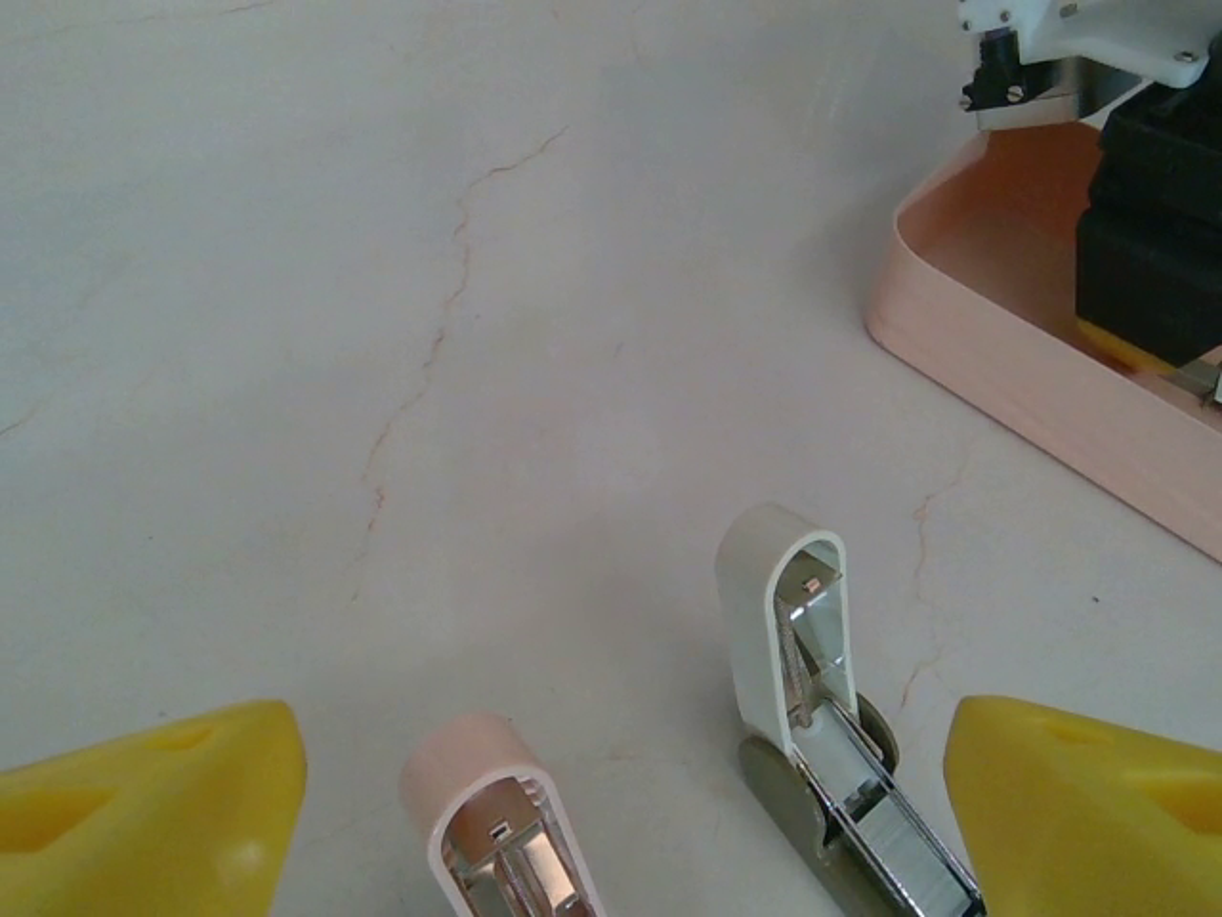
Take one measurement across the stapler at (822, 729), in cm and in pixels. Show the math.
Actual span ≈ 3.3 cm
Edges: (742, 762), (875, 709)
Apparent span = √((875 - 742)² + (762 - 709)²) = 143 px
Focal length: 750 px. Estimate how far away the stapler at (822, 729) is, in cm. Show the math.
Depth = focal length × actual span / apparent span = 750 × 3.3 / 143 = 17.3 cm
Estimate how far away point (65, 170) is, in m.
0.281
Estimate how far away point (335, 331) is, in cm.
25.1
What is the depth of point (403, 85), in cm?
33.6
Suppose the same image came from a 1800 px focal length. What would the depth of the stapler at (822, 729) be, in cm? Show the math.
Depth = focal length × actual span / apparent span = 1800 × 3.3 / 143 = 41.5 cm
